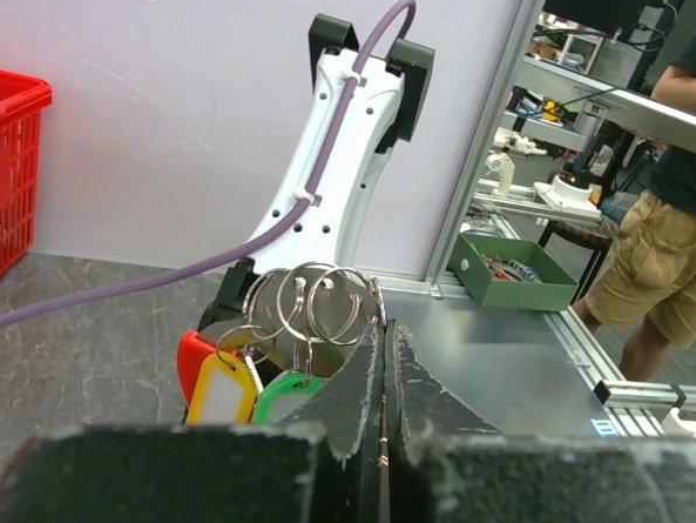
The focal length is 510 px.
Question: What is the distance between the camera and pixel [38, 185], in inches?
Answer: Roughly 30 in

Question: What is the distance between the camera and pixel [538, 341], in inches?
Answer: Roughly 34 in

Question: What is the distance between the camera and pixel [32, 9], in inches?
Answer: Roughly 26 in

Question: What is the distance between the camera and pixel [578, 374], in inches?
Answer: Roughly 31 in

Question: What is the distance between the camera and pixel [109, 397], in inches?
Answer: Roughly 23 in

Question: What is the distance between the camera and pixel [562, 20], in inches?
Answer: Roughly 33 in

